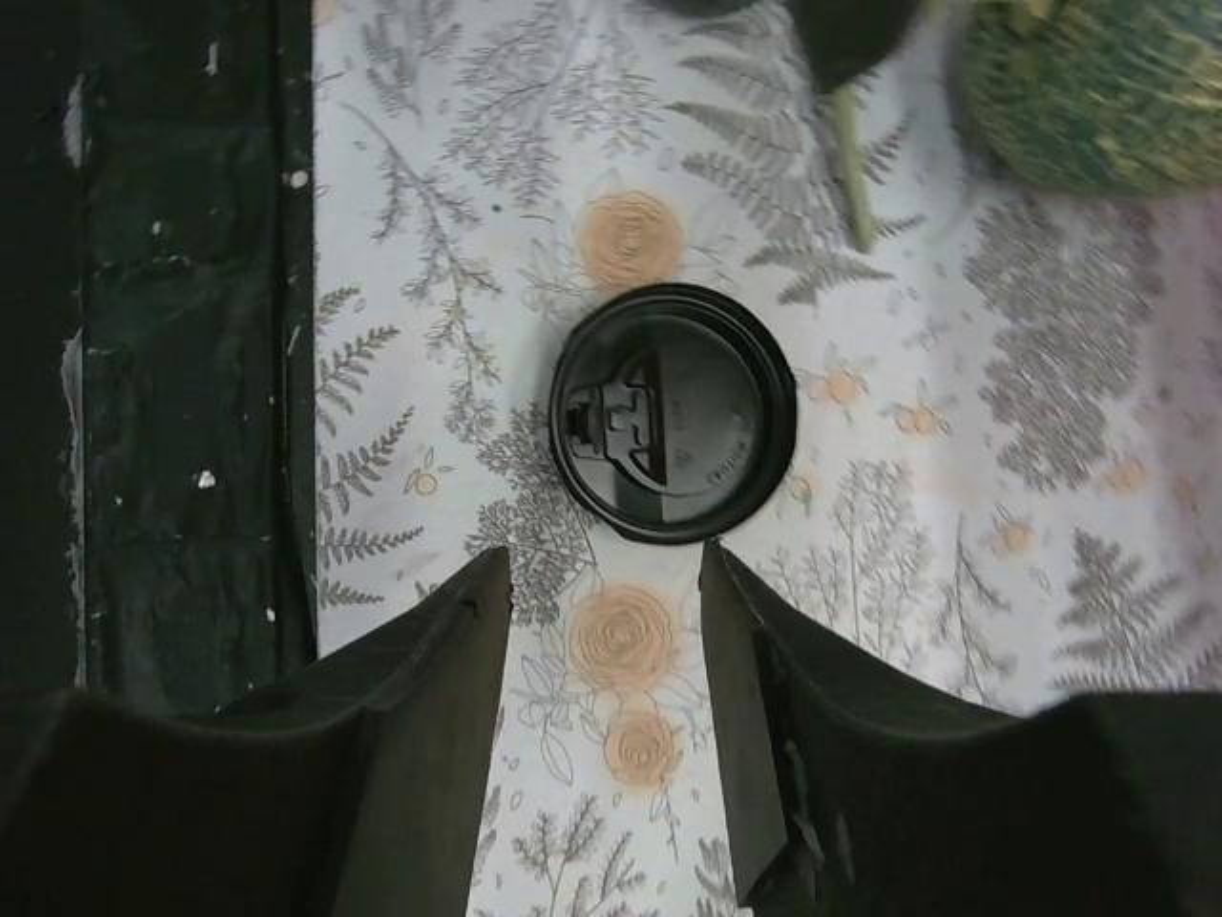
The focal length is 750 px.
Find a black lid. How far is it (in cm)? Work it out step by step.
Position in the image: (673, 405)
Opposite edges: (673, 285), (673, 543)
Size in pixels = 543 - 285 = 258 px
True size: about 9.1 cm
Distance = focal length * true size / size in pixels = 750 * 9.1 / 258 = 26.5 cm
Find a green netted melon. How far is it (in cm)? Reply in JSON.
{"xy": [1100, 104], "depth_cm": 21.9}
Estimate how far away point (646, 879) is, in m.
0.276
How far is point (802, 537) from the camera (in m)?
0.288
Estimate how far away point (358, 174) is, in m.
0.268
